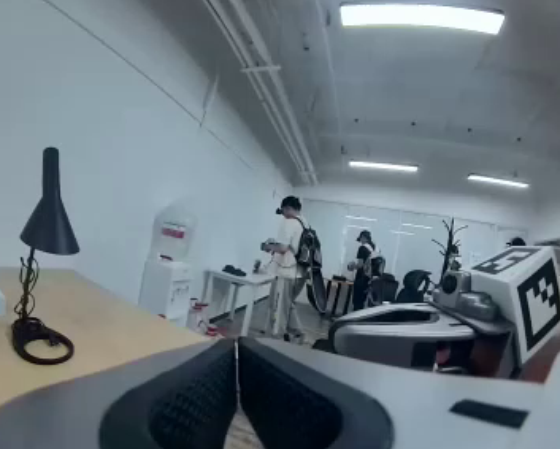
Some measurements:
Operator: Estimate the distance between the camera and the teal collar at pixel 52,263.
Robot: I can't see the teal collar here.
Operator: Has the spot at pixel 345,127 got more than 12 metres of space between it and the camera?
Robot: no
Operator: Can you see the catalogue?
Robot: no
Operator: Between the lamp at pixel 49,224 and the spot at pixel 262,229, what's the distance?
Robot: 3.70 metres
